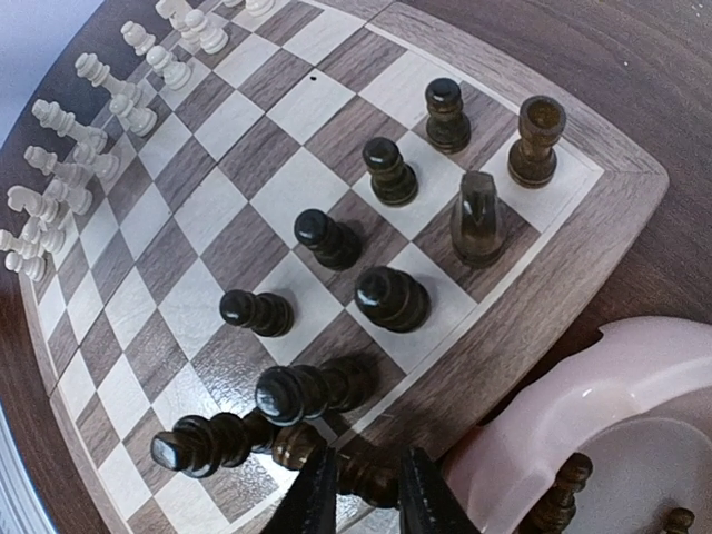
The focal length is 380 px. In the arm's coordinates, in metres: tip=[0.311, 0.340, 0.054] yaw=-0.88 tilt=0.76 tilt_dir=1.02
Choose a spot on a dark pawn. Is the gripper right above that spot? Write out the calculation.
Dark pawn: pixel (265, 314)
Spot straight below the gripper: (373, 462)
Error right in the picture ≈ -0.033 m
Error up in the picture ≈ 0.044 m
Picture right, in the arm's axes = (cos(yaw), sin(yaw)) = (cos(-0.88), sin(-0.88)) = (0.637, -0.771)
Picture up, in the arm's axes = (-sin(yaw), cos(yaw)) = (0.771, 0.637)
Move = error right × picture right + error up × picture up = -0.033 × (0.637, -0.771) + 0.044 × (0.771, 0.637) = (0.013, 0.053) m
Target = tip + move = (0.311, 0.340) + (0.013, 0.053) = (0.324, 0.393) m
Distance to move = √(0.013² + 0.053²) = 0.055 m
Lined up (within 0.02 m)? 0.055 ≥ 0.02, so no
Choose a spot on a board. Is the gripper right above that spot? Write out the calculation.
Board: pixel (256, 145)
Spot straight below the gripper: (373, 462)
Error right in the picture ≈ -0.050 m
Error up in the picture ≈ 0.117 m
Picture right, in the arm's axes = (cos(yaw), sin(yaw)) = (cos(-0.88), sin(-0.88)) = (0.637, -0.771)
Picture up, in the arm's axes = (-sin(yaw), cos(yaw)) = (0.771, 0.637)
Move = error right × picture right + error up × picture up = -0.050 × (0.637, -0.771) + 0.117 × (0.771, 0.637) = (0.058, 0.113) m
Target = tip + move = (0.311, 0.340) + (0.058, 0.113) = (0.369, 0.453) m
Distance to move = √(0.058² + 0.113²) = 0.127 m
Lined up (within 0.02 m)? 0.127 ≥ 0.02, so no
